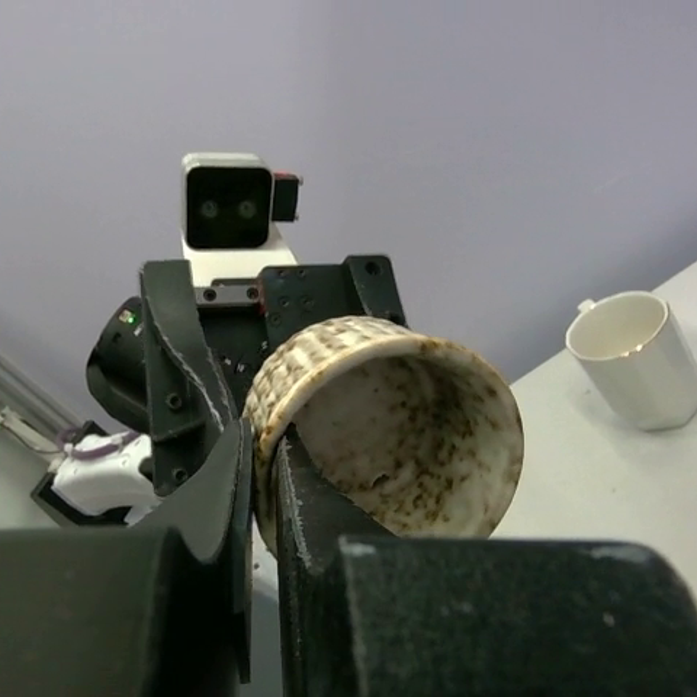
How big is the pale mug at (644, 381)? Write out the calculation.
True span ≈ 12.5 cm
Endpoints: (605, 300), (666, 427)
Apparent span = √((666 − 605)² + (427 − 300)²) = 141 px
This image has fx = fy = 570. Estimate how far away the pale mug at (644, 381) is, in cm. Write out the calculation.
Depth = focal length × true span / apparent span = 570 × 12.5 / 141 = 50.5 cm
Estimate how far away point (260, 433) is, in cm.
13.2
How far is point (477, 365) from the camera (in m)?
0.136
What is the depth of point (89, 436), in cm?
52.8
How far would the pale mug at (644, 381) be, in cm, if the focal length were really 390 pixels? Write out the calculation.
Depth = focal length × true span / apparent span = 390 × 12.5 / 141 = 34.6 cm
